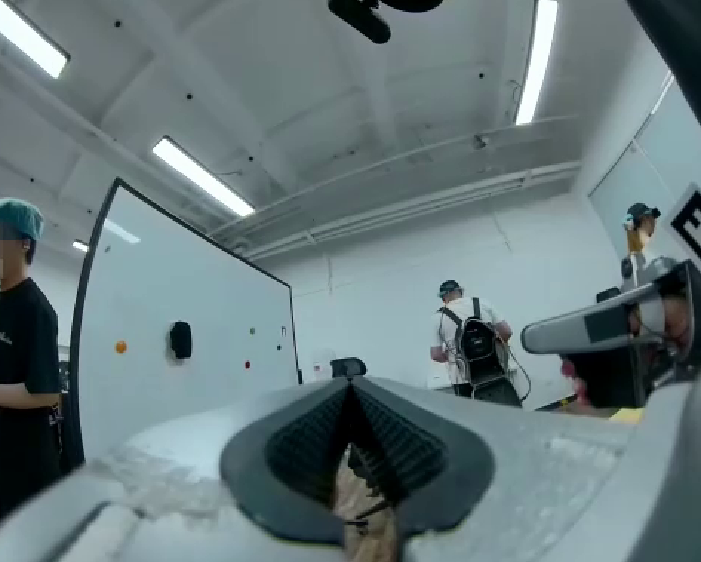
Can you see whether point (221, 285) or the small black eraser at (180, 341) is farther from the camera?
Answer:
Point (221, 285)
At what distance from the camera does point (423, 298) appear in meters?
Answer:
2.97 metres
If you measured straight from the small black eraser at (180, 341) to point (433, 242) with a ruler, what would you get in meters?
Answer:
3.14 metres
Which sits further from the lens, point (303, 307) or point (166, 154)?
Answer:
Point (303, 307)
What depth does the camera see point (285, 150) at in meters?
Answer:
2.60 metres
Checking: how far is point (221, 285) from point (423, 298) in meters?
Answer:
2.62 metres
